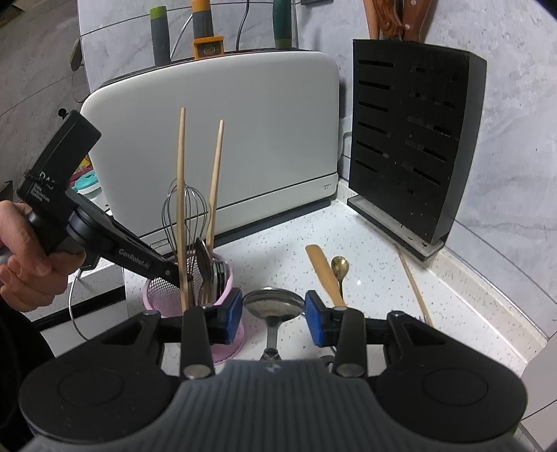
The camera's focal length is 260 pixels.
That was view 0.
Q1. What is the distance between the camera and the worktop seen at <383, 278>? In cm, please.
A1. Around 33.7 centimeters.

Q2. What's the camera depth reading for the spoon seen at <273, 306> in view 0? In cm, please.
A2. Around 13.9 centimeters.

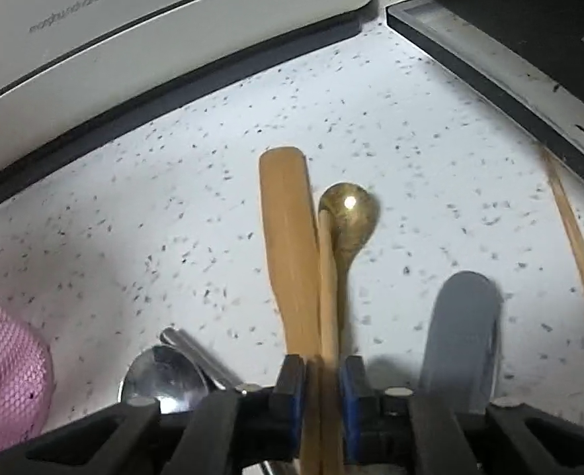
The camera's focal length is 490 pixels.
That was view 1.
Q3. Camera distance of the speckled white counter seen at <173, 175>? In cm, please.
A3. Around 26.3 centimeters.

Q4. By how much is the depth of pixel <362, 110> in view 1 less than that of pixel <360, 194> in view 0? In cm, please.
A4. 10.3 centimeters.

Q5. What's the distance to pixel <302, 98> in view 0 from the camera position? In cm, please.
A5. Around 34.4 centimeters.

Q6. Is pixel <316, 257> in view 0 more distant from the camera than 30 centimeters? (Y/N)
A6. Y.

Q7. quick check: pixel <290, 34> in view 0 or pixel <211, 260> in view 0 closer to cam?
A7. Pixel <211, 260> in view 0.

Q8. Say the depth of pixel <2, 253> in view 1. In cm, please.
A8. Around 25.5 centimeters.

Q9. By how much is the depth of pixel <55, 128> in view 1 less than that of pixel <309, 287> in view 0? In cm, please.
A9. 6.4 centimeters.

